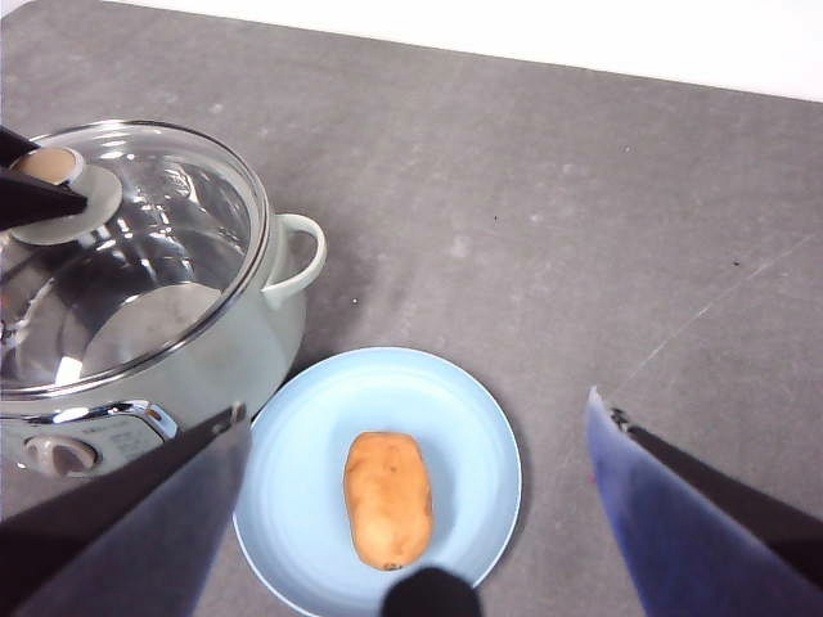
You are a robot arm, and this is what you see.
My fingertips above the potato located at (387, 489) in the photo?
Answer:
yep
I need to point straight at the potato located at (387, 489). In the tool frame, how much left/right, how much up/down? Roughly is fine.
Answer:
left by 2 cm, down by 16 cm
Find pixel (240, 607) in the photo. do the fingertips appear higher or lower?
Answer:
higher
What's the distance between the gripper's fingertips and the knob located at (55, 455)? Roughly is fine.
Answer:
about 32 cm
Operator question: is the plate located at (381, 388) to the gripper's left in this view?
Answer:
yep
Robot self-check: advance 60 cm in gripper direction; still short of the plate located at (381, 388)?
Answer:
nope
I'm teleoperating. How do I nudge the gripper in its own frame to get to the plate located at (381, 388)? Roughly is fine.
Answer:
left by 3 cm, down by 16 cm, forward by 29 cm
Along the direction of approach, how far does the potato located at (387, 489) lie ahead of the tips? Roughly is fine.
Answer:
about 18 cm
